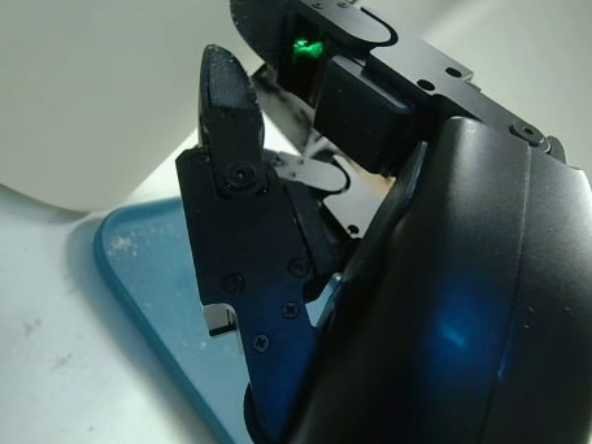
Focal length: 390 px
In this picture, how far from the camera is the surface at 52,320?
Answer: About 17 centimetres.
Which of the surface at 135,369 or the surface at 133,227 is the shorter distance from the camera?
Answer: The surface at 135,369 is in front.
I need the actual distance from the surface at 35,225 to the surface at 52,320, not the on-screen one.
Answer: About 5 centimetres, straight-line.
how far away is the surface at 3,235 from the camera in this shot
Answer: That's 18 centimetres.
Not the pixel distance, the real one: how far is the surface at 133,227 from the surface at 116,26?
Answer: They're about 11 centimetres apart.
